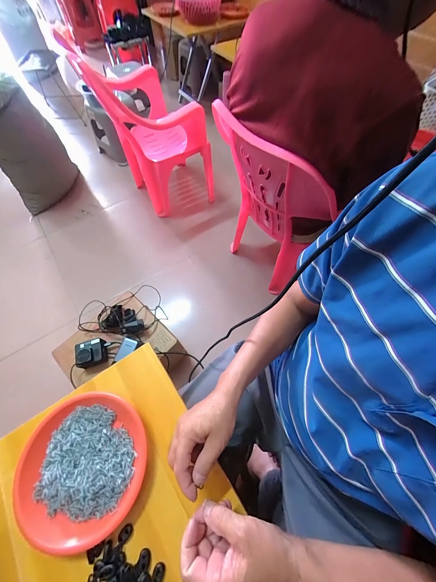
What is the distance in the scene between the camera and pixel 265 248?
3.798 ft

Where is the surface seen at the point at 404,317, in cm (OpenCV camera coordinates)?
(16.7, 2.4, 19.2)

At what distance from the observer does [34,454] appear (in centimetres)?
34.6

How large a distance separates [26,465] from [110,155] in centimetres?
185.8

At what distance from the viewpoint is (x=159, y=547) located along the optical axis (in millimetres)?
309

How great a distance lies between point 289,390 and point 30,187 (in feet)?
5.527

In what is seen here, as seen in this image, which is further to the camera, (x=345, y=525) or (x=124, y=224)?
(x=124, y=224)

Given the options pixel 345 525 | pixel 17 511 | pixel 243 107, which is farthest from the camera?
pixel 243 107

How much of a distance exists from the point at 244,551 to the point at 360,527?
10.01 inches

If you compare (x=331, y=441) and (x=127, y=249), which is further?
(x=127, y=249)

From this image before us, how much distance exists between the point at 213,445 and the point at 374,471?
19.4 cm

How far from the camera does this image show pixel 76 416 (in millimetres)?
370

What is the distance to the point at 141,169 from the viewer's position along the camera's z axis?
107.8 cm

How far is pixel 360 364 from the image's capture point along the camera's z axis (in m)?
0.231

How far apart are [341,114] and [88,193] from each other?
1571mm

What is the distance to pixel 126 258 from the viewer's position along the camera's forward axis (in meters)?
1.224

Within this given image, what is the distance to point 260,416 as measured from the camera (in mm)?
461

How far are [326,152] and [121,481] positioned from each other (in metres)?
0.694

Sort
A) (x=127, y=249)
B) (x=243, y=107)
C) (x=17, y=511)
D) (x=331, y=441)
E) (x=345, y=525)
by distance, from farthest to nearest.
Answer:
(x=127, y=249) → (x=243, y=107) → (x=345, y=525) → (x=17, y=511) → (x=331, y=441)

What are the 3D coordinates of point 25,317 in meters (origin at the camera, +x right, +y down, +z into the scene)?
(-0.968, 0.136, 1.074)

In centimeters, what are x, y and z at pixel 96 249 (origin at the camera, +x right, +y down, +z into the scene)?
(-68.3, -23.4, 120.6)

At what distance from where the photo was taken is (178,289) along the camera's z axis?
1159 mm

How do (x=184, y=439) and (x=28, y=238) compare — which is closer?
(x=184, y=439)
